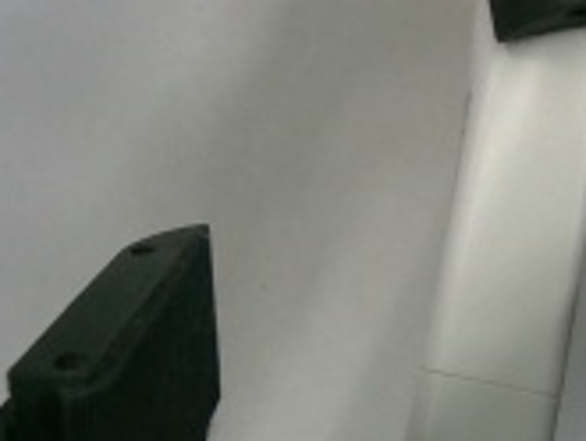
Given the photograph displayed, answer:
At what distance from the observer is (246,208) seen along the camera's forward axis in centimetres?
21.2

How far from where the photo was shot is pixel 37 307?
0.665ft

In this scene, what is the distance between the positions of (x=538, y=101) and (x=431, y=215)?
0.360ft

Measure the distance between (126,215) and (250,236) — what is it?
0.108 feet

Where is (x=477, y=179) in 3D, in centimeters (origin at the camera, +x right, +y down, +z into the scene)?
(2.6, -0.6, 10.5)

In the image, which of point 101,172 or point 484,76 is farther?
point 101,172

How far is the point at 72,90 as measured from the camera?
0.222 m

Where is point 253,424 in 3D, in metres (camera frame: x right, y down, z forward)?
(-0.009, 0.051, 0.194)

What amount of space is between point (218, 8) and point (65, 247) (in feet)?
0.267

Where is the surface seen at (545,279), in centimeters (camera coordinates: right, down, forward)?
(3.4, 0.8, 10.0)

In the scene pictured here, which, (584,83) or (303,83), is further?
(303,83)

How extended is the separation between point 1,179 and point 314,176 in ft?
0.268

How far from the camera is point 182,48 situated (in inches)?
8.93

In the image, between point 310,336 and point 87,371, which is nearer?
point 87,371

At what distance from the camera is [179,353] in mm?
88

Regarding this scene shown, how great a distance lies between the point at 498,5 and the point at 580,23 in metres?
0.012

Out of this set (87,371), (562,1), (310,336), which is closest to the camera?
(87,371)

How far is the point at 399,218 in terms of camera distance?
0.694 feet

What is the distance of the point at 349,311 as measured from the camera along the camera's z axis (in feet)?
0.667

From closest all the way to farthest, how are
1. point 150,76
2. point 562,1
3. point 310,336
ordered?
1. point 562,1
2. point 310,336
3. point 150,76

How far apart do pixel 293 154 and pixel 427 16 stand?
0.062 m

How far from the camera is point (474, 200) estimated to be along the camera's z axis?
0.104 metres

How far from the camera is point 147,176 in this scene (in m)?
0.214
